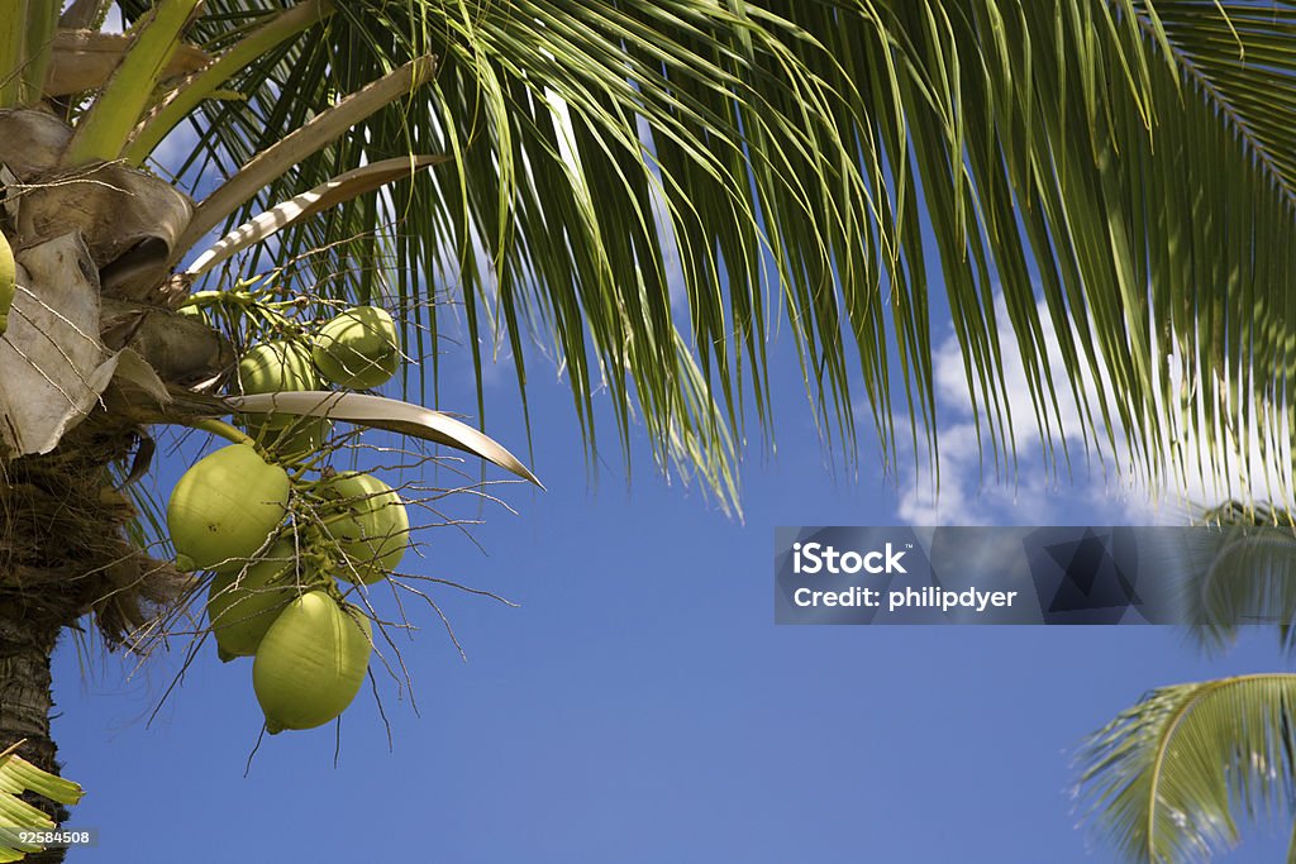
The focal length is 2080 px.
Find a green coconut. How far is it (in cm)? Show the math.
Pixel: (311, 662)
Endpoints: (272, 734), (341, 606)
Apparent size = sqrt((341 - 272)^2 + (734 - 606)^2) = 145 px
Physical size ≈ 22.7 cm
Distance from the camera = focal length * physical size / apparent size = 2080 * 22.7 / 145 = 325.6 cm
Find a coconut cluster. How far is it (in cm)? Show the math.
Pixel: (295, 529)
Endpoints: (276, 731), (327, 323)
Apparent size = sqrt((327 - 276)^2 + (731 - 323)^2) = 411 px
Physical size ≈ 67.9 cm
Distance from the camera = focal length * physical size / apparent size = 2080 * 67.9 / 411 = 343.6 cm
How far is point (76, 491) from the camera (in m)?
3.797
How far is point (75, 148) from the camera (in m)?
3.727
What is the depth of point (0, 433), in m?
3.415
